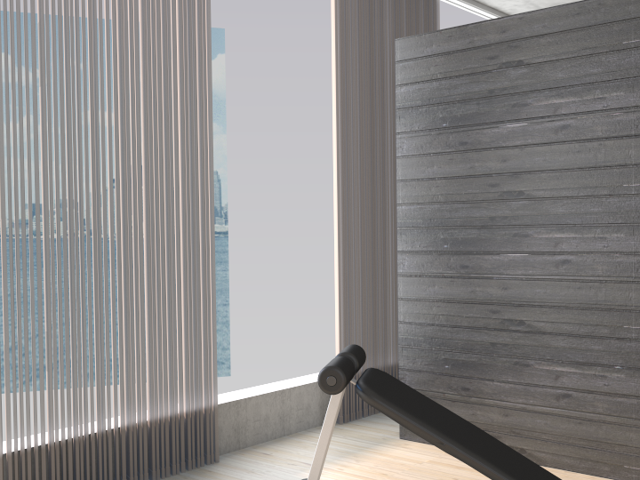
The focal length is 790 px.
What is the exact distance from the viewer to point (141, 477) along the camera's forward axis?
11.6ft

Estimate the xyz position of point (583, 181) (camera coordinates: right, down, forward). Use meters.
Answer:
(1.19, -0.26, 3.52)

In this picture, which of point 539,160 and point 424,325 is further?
point 424,325

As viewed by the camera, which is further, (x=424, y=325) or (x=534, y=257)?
(x=424, y=325)

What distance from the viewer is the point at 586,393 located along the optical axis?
353 centimetres

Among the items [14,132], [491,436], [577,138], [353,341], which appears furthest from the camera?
[353,341]

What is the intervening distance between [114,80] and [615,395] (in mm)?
2592

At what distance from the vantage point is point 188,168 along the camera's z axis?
12.3 ft

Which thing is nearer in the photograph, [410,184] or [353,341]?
[410,184]

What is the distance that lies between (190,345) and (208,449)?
525 mm

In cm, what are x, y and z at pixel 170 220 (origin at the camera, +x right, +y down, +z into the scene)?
(-69, -9, 365)

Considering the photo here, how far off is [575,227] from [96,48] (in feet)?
7.35

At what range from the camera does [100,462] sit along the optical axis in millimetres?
3371

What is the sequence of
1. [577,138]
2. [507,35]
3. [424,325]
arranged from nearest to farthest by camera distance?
1. [577,138]
2. [507,35]
3. [424,325]

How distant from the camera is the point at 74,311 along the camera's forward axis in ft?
10.8

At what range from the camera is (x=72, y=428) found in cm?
352

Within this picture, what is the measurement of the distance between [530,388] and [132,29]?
2.45m

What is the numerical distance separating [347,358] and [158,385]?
159cm

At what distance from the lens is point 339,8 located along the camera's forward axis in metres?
4.58

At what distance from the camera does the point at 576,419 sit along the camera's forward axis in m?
3.56

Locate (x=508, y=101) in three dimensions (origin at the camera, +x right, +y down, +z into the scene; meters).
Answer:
(0.90, -0.66, 3.77)

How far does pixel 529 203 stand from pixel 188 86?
1.71m

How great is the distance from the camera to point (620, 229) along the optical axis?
342 cm
